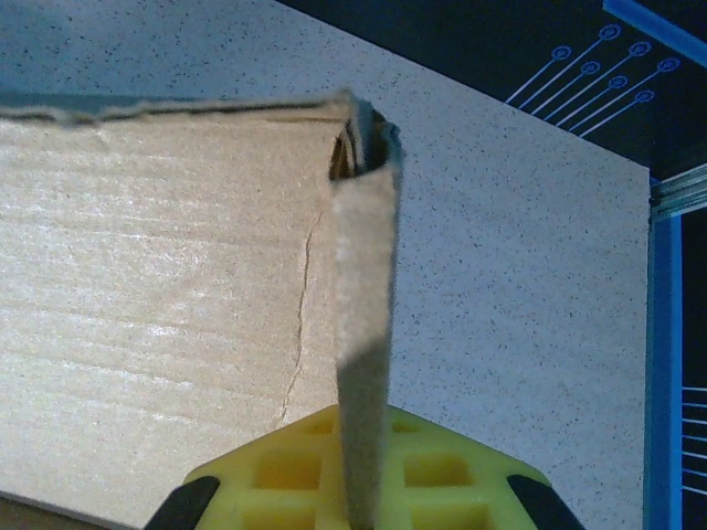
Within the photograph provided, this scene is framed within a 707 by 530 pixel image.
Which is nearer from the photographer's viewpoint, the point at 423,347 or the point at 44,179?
the point at 44,179

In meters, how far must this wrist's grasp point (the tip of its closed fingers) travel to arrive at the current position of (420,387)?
0.32

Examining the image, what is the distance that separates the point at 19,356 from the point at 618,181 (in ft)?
2.00

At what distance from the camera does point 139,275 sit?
0.17 meters

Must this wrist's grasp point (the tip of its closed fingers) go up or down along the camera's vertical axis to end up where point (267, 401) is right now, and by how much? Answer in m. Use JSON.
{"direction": "down", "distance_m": 0.021}

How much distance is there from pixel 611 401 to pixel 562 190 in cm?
24.3

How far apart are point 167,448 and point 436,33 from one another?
0.43m

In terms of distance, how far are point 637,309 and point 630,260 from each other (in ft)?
0.20

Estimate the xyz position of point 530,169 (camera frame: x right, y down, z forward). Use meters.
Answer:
(0.202, -0.115, 0.495)

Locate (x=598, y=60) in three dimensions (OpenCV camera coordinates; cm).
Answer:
(24.1, -20.8, 42.4)

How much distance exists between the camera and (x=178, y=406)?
18.2 centimetres

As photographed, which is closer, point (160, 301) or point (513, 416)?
point (160, 301)

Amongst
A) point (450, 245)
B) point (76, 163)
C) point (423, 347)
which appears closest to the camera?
point (76, 163)

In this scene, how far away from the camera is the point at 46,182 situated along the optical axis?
0.546ft

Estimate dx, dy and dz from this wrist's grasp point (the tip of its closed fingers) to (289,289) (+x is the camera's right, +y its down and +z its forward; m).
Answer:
(-0.028, -0.026, 0.083)

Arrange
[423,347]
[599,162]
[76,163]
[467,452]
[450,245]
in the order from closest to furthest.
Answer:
[467,452]
[76,163]
[423,347]
[450,245]
[599,162]

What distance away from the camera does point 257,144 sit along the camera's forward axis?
165 mm

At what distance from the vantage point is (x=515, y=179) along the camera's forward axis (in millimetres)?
485

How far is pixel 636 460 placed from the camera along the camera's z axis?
0.46 metres

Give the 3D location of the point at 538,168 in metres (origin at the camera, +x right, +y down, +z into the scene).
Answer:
(0.213, -0.117, 0.499)

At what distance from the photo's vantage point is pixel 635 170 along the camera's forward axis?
0.55m

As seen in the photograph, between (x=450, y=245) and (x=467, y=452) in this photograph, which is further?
(x=450, y=245)

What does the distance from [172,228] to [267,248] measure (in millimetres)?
38

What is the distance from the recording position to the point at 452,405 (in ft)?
1.33

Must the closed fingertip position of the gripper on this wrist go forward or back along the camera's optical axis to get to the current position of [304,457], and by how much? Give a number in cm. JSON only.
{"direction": "back", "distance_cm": 2.2}

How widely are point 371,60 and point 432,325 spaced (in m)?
0.28

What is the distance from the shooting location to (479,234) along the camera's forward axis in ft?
1.49
